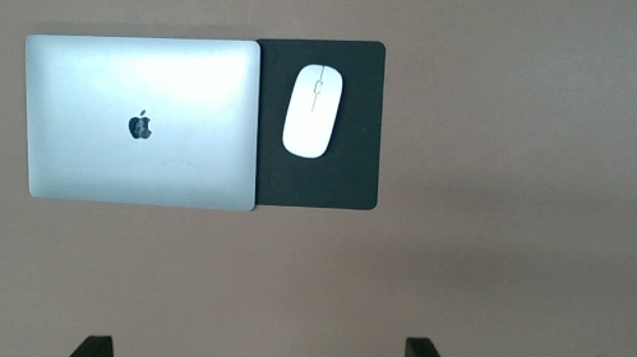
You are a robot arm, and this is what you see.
(1) Where would the laptop lid land, top or bottom, once the image is given a quarter-turn clockwise?
Solution: Top
(2) To drag the mouse away from the laptop lid, should I pull it rightward in the picture?
Solution: Yes
(3) If a lidar swept both from the same distance, which of the mouse or the laptop lid would it hit with more beams?
Solution: The laptop lid
(4) If a slot were cut just big enough for the laptop lid to pass through lying flat, could the mouse also pass through it?
Solution: Yes
